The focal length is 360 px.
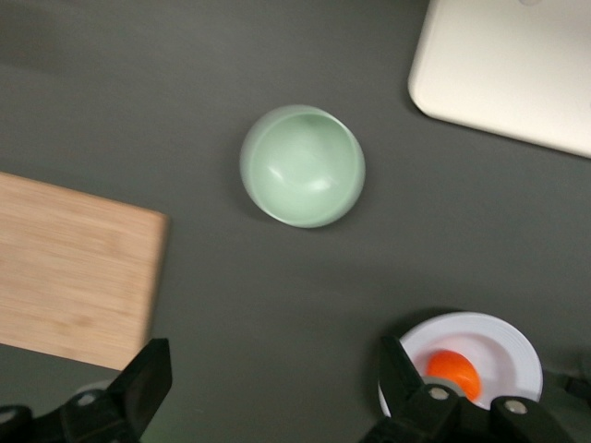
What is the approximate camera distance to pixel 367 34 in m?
0.440

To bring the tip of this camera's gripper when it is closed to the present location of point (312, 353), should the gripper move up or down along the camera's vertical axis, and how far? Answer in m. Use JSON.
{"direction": "down", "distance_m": 0.123}

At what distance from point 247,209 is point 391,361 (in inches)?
14.65

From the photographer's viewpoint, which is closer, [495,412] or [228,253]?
[495,412]

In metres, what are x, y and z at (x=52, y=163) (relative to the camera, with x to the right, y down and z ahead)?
(-0.326, -0.082, 0.470)

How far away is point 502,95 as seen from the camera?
1.469ft

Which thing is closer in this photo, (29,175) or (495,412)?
(495,412)

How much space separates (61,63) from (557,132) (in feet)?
2.088

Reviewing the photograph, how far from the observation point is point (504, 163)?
0.468 meters

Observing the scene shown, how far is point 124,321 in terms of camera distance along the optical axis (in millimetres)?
498

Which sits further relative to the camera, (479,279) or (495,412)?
(479,279)

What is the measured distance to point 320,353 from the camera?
51.8 centimetres

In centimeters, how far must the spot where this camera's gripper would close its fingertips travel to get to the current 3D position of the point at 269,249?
32.8

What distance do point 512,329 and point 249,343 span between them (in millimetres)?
362

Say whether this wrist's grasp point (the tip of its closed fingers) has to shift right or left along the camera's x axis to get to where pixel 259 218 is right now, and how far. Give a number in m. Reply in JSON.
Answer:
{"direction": "left", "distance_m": 0.041}

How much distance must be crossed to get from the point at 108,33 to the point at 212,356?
451mm

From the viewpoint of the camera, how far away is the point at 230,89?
0.453 m

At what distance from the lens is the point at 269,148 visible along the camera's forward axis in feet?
1.456

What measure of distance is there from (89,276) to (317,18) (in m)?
0.450

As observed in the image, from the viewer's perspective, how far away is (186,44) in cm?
44.3

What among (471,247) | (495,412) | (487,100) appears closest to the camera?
(495,412)

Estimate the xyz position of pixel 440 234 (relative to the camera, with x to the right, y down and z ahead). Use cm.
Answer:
(19.4, 1.3, 48.5)

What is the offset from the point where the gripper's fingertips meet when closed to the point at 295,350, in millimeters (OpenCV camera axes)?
(7, 118, 352)

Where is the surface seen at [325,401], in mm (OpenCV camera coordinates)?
(41, 264, 532)

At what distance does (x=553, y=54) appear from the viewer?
0.439 m

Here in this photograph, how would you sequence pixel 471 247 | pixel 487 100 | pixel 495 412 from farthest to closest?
pixel 471 247 → pixel 487 100 → pixel 495 412

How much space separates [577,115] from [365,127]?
10.58 inches
